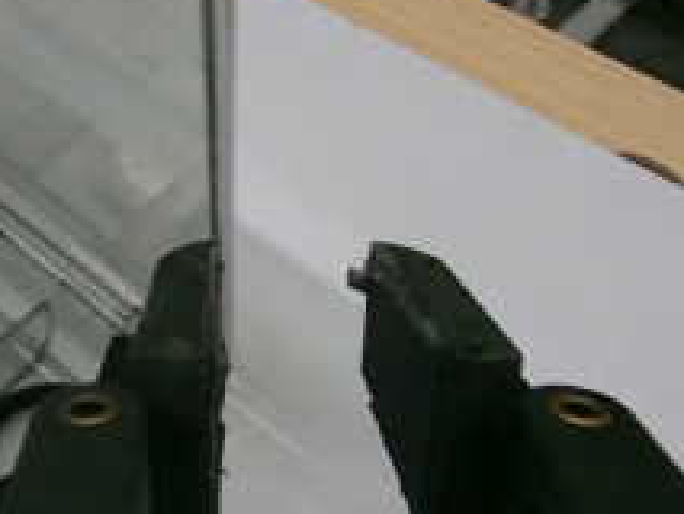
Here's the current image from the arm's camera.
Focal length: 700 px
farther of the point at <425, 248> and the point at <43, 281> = The point at <425, 248>
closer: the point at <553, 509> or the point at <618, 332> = The point at <553, 509>
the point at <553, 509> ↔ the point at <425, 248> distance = 20.1 cm
